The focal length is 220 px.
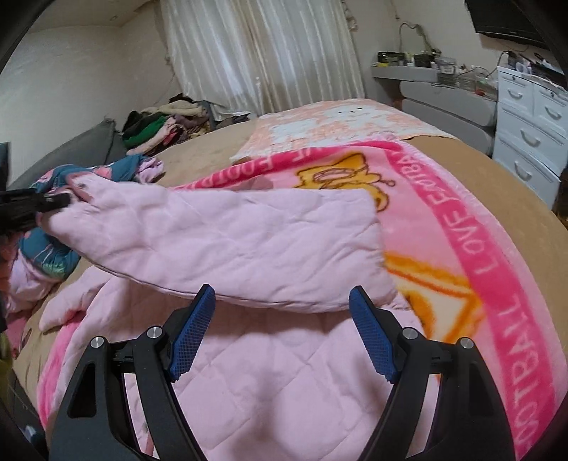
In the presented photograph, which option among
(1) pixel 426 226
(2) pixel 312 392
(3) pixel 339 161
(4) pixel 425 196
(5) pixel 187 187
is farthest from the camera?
(5) pixel 187 187

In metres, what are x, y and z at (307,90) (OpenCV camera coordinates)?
(0.305, -1.674, 2.170)

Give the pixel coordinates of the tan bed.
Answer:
(510, 200)

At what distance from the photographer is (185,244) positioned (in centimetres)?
20.6

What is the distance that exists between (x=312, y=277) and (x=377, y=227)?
108mm

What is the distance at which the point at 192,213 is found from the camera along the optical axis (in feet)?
0.749

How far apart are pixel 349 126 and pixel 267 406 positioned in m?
0.871

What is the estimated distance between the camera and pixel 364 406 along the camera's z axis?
122 mm

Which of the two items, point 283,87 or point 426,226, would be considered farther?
point 283,87

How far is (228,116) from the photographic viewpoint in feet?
7.427

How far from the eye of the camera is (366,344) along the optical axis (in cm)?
8.5

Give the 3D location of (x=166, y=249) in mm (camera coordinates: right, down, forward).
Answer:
(-117, 17, 198)

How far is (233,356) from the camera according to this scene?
191mm

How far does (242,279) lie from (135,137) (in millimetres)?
2202

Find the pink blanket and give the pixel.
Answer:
[497,255]

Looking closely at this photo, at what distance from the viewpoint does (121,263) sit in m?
0.173

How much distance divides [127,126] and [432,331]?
8.444 ft

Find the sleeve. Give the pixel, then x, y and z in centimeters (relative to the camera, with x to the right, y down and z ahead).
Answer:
(230, 248), at (-5.2, 1.6, 21.4)

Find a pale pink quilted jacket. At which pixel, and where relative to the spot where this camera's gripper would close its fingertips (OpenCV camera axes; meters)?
(248, 372), offset (-0.033, 0.096, 0.044)

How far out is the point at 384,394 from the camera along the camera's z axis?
0.407 feet

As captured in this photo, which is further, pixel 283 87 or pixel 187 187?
pixel 283 87
